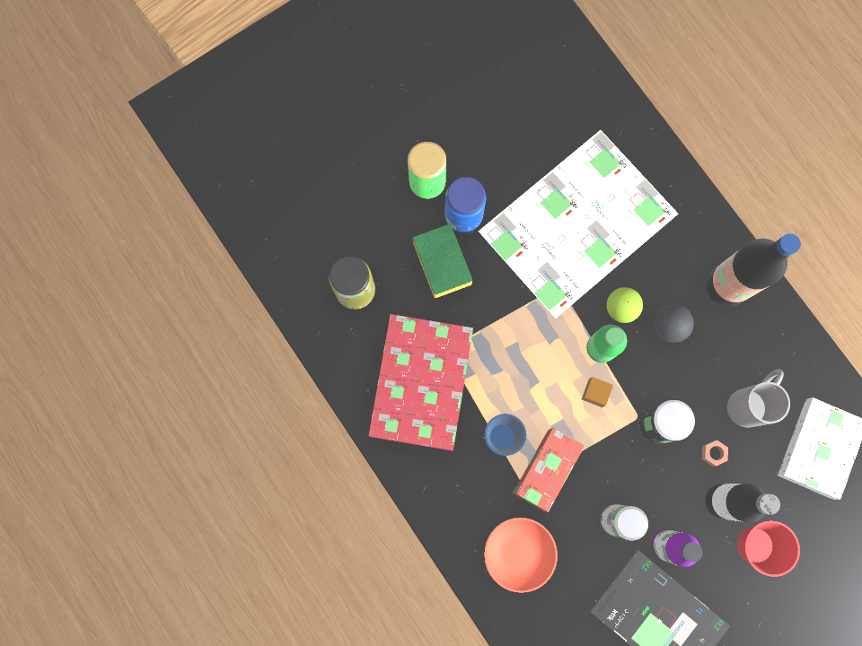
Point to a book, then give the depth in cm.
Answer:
(656, 609), 157.5 cm

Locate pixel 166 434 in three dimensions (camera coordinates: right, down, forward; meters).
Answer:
(-0.651, 0.275, 2.318)

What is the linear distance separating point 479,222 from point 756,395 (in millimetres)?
572

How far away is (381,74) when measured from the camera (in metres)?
1.750

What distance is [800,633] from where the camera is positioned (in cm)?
158.0

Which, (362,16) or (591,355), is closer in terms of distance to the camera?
(591,355)

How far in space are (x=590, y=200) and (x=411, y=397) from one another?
0.486 meters

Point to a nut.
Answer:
(722,450)

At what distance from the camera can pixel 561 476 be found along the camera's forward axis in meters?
1.552

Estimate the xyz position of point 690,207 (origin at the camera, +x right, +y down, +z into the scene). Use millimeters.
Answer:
(471, -209, 1705)

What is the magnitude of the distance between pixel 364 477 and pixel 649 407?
900 mm

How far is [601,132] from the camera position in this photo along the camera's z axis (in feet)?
5.670

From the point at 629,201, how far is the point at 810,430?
0.505 meters

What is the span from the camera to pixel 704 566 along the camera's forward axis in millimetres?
1599

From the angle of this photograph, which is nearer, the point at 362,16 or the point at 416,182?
the point at 416,182

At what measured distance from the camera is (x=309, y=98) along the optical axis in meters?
1.743

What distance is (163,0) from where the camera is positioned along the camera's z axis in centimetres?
201.5

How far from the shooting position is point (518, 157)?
5.650 ft

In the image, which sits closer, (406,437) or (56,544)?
(406,437)
